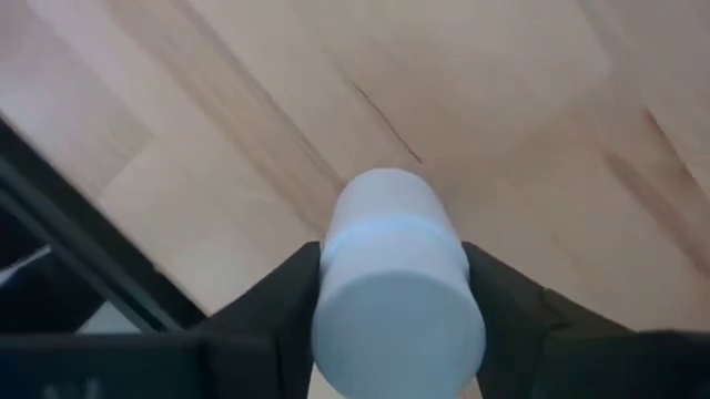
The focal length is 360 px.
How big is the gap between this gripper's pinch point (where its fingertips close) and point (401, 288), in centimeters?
4.1

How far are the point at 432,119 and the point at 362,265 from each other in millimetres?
71

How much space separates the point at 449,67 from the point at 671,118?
7.2 centimetres

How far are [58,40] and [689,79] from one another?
0.710ft

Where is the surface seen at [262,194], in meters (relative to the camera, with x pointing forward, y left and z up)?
(0.141, 0.036, 0.002)

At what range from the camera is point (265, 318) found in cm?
6.1

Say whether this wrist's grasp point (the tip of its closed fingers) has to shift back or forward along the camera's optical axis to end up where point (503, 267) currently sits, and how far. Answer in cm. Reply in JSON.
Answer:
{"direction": "back", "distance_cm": 3.0}

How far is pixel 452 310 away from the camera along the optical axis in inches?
2.72

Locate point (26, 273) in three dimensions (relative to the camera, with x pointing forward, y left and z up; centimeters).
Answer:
(15.6, 14.3, -3.2)

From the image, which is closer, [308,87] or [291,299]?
[291,299]

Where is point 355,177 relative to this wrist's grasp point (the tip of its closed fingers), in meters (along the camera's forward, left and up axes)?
(0.023, 0.010, 0.027)

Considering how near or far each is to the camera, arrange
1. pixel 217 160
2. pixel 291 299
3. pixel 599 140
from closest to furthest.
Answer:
pixel 291 299 → pixel 599 140 → pixel 217 160

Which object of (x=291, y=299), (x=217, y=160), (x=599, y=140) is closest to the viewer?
(x=291, y=299)

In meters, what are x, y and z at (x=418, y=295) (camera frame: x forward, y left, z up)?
(0.069, -0.012, -0.018)

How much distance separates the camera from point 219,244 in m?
0.15

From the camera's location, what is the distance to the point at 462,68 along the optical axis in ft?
0.38

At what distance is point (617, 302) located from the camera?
0.442 ft

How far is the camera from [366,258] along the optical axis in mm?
74

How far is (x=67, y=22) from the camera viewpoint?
131 mm

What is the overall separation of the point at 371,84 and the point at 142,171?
0.10 meters

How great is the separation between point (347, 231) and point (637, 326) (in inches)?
5.00

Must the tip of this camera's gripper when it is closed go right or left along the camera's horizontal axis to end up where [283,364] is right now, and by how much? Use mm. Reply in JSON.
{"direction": "left", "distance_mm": 23}

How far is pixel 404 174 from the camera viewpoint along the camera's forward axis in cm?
12.7

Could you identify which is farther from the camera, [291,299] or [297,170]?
[297,170]

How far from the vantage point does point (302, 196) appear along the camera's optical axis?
139mm

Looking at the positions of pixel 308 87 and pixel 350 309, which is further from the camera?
pixel 308 87

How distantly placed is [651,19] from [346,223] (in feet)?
0.36
